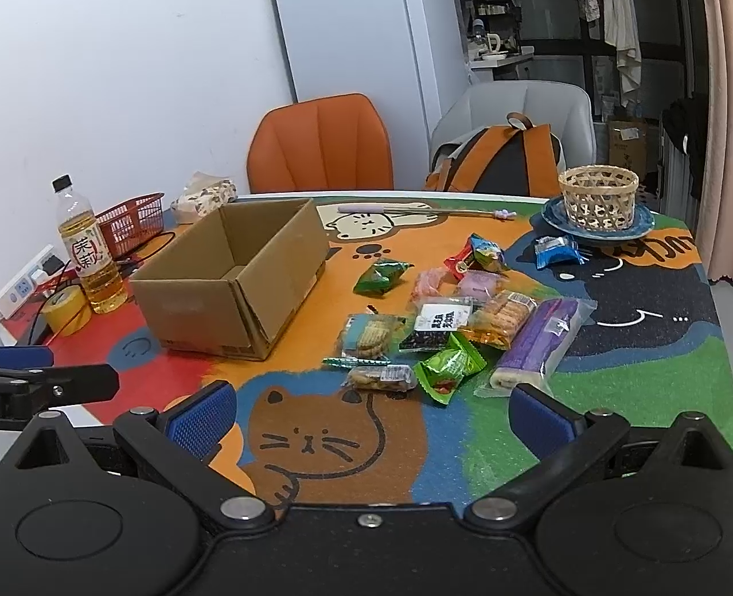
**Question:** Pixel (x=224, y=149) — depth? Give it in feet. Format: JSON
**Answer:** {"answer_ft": 4.0}

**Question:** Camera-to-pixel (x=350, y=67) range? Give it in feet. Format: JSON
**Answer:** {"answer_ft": 4.2}

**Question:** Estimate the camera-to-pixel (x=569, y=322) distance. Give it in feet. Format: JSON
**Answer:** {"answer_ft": 1.1}

